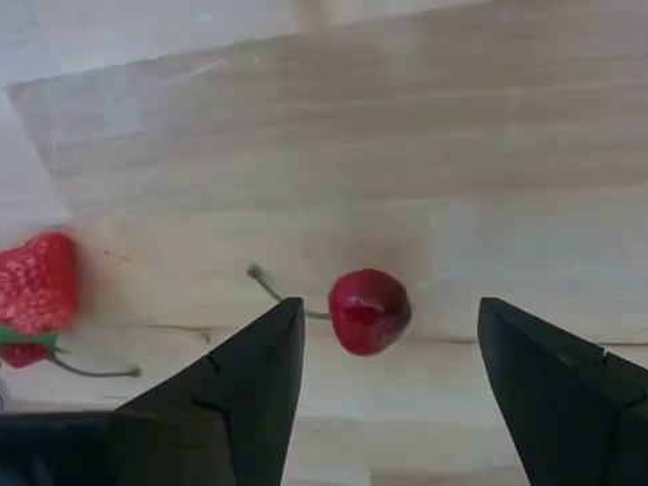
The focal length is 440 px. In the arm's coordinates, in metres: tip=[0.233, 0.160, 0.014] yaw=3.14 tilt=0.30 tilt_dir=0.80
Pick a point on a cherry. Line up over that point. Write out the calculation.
Cherry: pixel (369, 313)
Spot straight below the gripper: (412, 266)
Gap right in the picture ≈ -0.009 m
Gap up in the picture ≈ -0.005 m
Picture right, in the arm's axes = (cos(yaw), sin(yaw)) = (cos(3.14), sin(3.14)) = (-1.000, 0.002)
Picture up, in the arm's axes = (-sin(yaw), cos(yaw)) = (-0.002, -1.000)
Move = gap right * picture right + gap up * picture up = -0.009 * (-1.000, 0.002) + (-0.005) * (-0.002, -1.000) = (0.009, 0.005) m
Goal = tip + move = (0.233, 0.160) + (0.009, 0.005) = (0.242, 0.165) m
Distance to move = sqrt(0.009^2 + 0.005^2) = 0.010 m
Lined up before moving (within 0.02 m)? 0.010 < 0.02, so yes
